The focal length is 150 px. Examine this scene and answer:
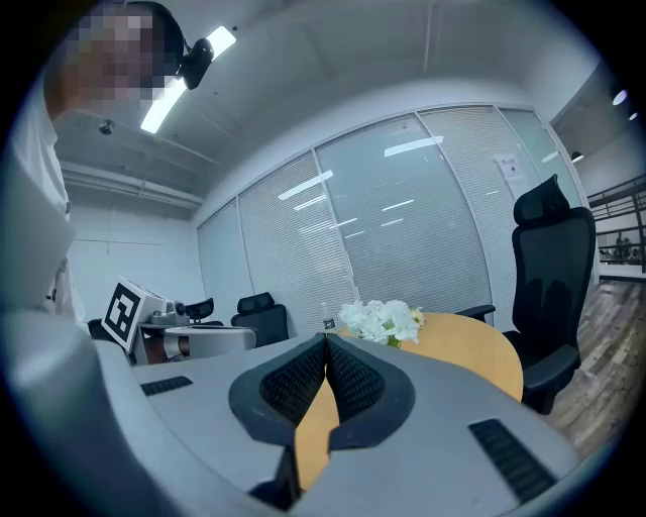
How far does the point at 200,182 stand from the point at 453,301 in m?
3.77

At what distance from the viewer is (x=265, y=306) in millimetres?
1371

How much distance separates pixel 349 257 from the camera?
1238 millimetres

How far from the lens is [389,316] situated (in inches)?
9.96

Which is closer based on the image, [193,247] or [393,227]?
[393,227]

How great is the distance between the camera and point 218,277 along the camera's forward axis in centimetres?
179.5

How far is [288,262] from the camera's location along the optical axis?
4.667ft

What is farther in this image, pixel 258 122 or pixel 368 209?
pixel 258 122

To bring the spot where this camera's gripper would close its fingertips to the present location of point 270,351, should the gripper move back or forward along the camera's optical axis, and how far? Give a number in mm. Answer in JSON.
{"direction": "back", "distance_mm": 26}

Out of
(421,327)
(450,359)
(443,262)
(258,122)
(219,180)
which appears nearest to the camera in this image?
(450,359)

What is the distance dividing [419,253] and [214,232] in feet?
7.94

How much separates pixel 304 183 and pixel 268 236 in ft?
2.10

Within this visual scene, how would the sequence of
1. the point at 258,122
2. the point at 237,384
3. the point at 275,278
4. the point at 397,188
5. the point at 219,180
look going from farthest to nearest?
the point at 219,180 > the point at 258,122 > the point at 275,278 > the point at 397,188 > the point at 237,384

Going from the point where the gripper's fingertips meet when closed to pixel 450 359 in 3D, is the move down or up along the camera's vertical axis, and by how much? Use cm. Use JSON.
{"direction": "down", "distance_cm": 29.0}

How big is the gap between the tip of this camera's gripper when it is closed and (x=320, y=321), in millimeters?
1309

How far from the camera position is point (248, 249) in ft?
5.24

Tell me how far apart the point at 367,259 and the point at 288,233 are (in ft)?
2.53

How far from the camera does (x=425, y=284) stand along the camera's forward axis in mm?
1036

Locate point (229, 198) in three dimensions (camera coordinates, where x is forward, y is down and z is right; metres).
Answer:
(1.732, -0.772, -1.249)

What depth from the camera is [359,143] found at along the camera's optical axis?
3.994 ft

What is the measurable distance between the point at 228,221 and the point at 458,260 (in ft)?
8.01

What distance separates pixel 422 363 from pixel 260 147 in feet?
7.49

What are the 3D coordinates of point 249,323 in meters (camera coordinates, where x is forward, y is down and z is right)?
(1.247, 0.604, -0.689)

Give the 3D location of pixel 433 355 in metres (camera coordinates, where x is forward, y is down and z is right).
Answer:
(0.428, 0.357, 0.392)

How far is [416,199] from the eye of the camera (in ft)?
3.49

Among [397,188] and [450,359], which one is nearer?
[450,359]

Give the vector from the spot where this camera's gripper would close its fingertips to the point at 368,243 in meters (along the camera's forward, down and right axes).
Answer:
(1.082, -0.162, 0.354)
